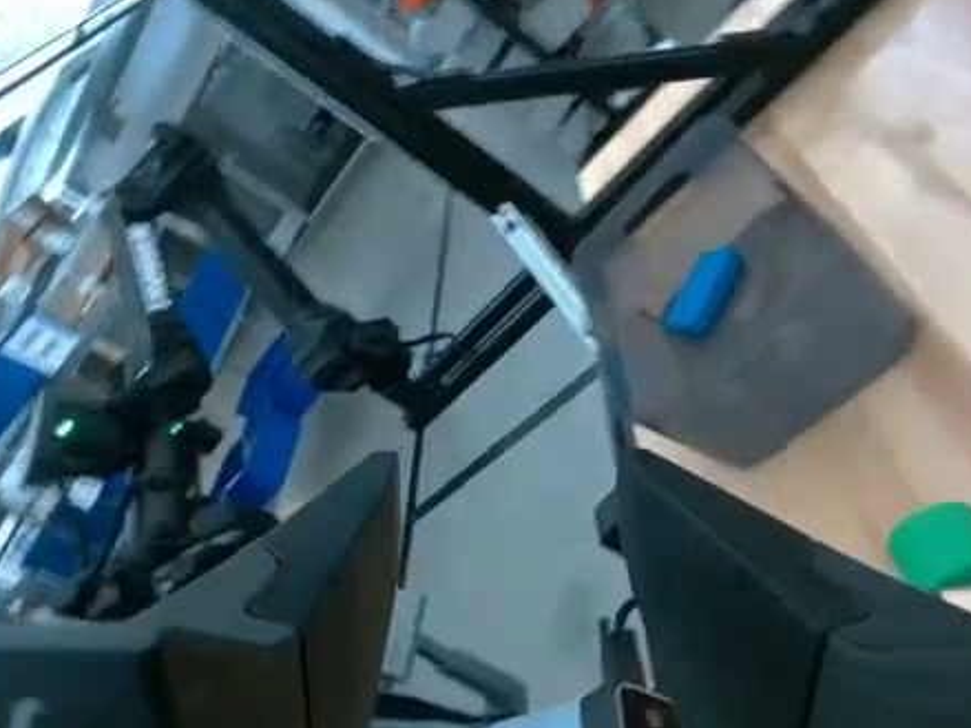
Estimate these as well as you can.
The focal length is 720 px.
How far does the blue block at column 695, row 306 sit from the gripper fingertips (mm)? A rough figure will do. -> 396 millimetres in a straight line.
Is the green block at column 952, row 552 on the left or right of the gripper as seen in the photo? -> Confirmed: right.
How much more forward travel do the fingers need to be level with the green block at column 952, row 552 (mm)? A rough figure will do. -> Roughly 127 millimetres ahead of the tips.
Robot, how far up or down in your own frame do you need to shift to line up with the green block at column 952, row 552 (mm)? A rough figure will do. -> Jog 107 millimetres down.
